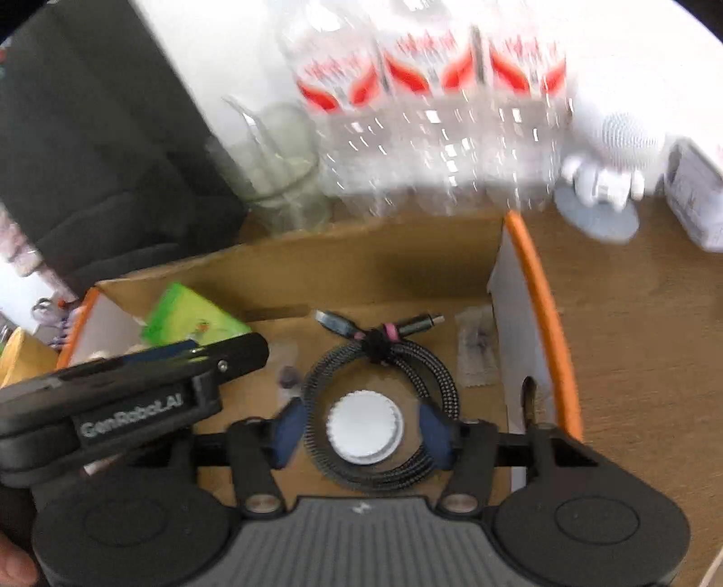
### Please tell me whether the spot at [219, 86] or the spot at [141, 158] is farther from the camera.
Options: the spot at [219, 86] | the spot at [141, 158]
the spot at [219, 86]

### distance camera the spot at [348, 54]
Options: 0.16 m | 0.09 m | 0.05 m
0.16 m

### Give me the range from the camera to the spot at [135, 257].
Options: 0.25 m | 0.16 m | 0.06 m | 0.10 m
0.25 m

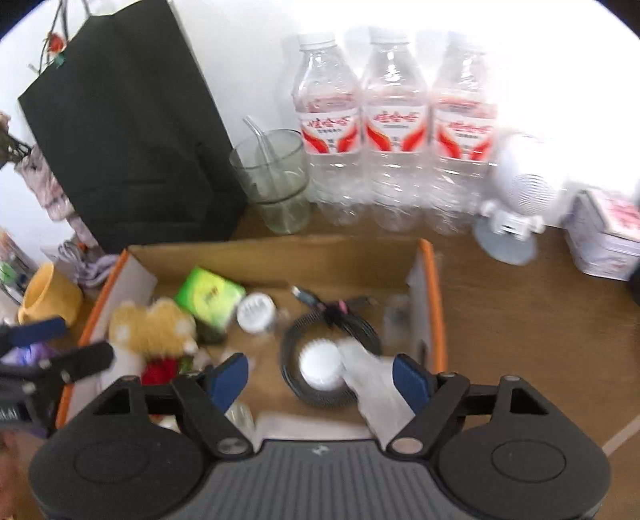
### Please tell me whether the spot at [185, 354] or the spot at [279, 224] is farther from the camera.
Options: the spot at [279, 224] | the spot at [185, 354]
the spot at [279, 224]

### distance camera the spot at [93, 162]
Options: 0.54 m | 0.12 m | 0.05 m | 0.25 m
0.25 m

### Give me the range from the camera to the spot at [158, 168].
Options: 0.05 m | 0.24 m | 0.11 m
0.24 m

